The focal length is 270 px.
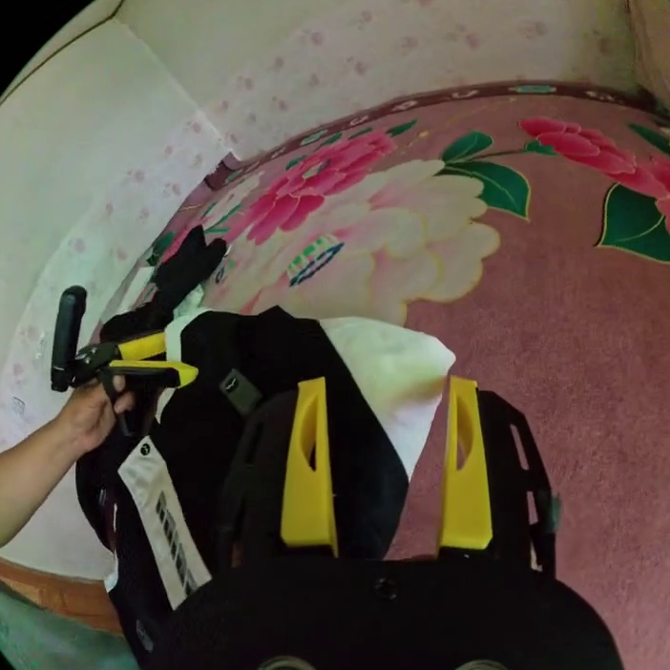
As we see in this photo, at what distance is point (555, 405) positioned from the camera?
0.473 feet

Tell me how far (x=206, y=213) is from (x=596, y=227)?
150.6cm

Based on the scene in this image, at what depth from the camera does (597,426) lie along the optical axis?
0.119m

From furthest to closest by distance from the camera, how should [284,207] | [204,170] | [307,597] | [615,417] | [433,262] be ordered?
[204,170] → [284,207] → [433,262] → [615,417] → [307,597]

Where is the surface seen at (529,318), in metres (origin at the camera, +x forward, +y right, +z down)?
(0.190, 0.163, -0.020)

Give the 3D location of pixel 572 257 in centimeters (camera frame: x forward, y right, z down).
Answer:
(19.6, 22.9, -9.0)

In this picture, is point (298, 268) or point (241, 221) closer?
point (298, 268)

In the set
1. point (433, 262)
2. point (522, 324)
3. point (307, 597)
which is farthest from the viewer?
point (433, 262)

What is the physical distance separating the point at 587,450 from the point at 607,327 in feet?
0.354

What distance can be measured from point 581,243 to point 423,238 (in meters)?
0.186

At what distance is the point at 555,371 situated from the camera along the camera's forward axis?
156 millimetres

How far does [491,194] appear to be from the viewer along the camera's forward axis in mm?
304

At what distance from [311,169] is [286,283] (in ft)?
1.800

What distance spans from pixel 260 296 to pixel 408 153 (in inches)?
16.98

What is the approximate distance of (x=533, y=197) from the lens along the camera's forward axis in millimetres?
265

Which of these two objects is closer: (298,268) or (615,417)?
(615,417)

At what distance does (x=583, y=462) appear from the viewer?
113 millimetres

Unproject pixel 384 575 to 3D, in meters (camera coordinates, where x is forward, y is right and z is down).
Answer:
(0.039, 0.008, 0.048)

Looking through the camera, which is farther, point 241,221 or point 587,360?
point 241,221

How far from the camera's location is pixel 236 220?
82.2 cm

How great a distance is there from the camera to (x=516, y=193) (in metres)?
0.283

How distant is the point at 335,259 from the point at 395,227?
0.094 m

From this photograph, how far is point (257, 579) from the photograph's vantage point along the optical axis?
0.133 feet
